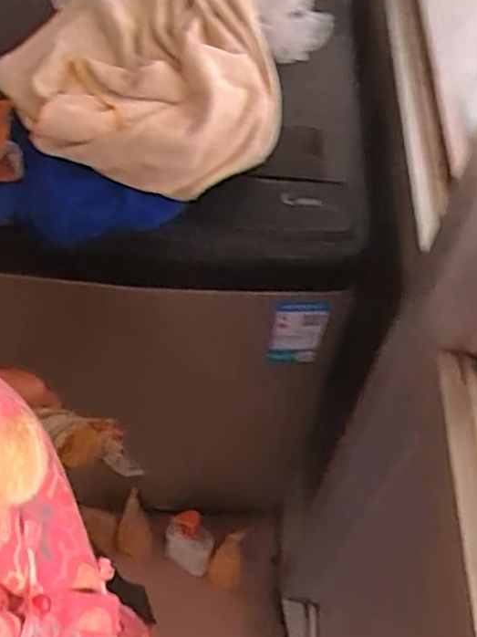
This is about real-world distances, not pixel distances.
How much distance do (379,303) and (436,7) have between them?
1.421 ft

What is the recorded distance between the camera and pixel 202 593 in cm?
138.9

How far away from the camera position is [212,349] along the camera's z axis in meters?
0.92

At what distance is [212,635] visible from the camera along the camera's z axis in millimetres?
1365

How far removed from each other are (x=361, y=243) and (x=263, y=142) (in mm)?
155

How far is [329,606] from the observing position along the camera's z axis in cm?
130.6

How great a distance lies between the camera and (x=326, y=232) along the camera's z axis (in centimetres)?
78.4

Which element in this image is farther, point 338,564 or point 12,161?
point 338,564

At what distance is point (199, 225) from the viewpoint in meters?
0.78

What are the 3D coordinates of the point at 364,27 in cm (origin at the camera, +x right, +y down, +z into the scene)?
(17.1, -39.4, 92.4)

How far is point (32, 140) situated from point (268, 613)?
103.5 cm

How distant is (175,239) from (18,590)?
1.661ft

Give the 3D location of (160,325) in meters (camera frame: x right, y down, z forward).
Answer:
(-0.098, 0.008, 0.871)

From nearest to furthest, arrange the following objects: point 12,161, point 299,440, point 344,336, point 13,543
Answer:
point 13,543, point 12,161, point 344,336, point 299,440

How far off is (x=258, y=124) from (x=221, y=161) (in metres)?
0.06

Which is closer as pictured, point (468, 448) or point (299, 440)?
point (468, 448)

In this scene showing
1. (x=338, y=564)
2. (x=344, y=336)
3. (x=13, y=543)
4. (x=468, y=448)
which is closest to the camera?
(x=13, y=543)

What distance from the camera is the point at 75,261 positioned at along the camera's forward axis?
779mm

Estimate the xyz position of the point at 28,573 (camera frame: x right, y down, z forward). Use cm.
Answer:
(-9.6, 11.6, 32.2)

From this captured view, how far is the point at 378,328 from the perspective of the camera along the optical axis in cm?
85.1

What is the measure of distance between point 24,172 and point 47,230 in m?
0.07

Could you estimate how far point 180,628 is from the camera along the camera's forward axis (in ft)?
4.53
